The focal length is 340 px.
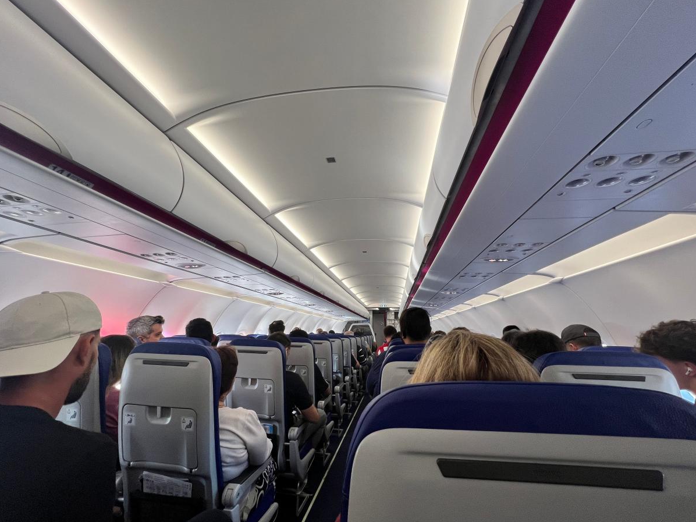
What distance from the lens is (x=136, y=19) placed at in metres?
2.22

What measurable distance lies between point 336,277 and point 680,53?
38.6 feet

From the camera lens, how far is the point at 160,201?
3010 millimetres

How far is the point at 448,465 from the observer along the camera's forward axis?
0.88 metres

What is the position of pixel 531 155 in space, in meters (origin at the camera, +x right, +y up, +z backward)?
(1.11, 0.64, -2.03)

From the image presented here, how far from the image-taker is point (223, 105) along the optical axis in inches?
118

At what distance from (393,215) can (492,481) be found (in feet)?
19.2

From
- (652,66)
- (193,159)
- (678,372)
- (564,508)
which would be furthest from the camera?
(193,159)

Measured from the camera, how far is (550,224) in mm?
3372

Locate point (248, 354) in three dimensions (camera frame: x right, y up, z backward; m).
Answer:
(-1.15, -1.08, -3.92)

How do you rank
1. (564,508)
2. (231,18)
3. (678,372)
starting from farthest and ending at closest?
(678,372)
(231,18)
(564,508)

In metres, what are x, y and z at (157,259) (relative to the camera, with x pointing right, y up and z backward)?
(-2.83, 0.02, -5.03)

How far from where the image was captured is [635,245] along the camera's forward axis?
15.8 ft

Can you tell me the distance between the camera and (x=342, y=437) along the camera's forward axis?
645 cm

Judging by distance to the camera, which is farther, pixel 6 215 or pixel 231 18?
pixel 6 215

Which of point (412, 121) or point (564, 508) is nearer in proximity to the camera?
point (564, 508)

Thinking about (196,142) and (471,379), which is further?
(196,142)

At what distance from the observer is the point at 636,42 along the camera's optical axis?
3.90 feet

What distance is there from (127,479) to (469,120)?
352 centimetres

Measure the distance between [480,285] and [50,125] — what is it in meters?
7.23

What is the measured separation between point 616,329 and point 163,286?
9.79 m

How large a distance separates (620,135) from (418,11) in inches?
58.3

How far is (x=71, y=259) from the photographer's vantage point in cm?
592
